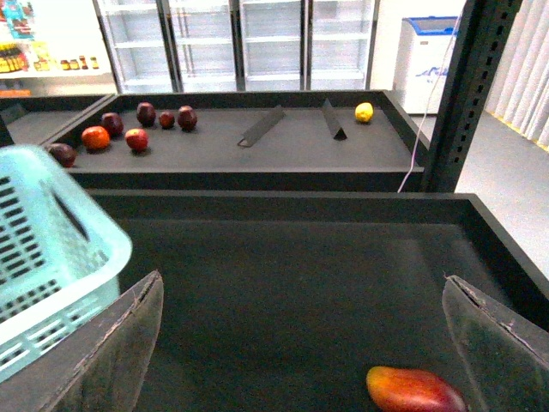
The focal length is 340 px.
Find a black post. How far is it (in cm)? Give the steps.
Position in the image: (454, 94)
Endpoints: (445, 86), (486, 100)
Size in pixels = sqrt((486 - 445)**2 + (100 - 86)**2) = 43 px
Real size ~ 8.5 cm
Distance = focal length * real size / size in pixels = 340 * 8.5 / 43 = 67.2 cm
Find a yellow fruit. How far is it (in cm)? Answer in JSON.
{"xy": [365, 111], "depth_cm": 132.6}
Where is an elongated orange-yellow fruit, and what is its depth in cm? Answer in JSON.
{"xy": [414, 389], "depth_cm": 42.8}
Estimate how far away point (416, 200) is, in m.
0.77
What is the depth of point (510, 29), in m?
0.61
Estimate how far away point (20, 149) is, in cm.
45.4
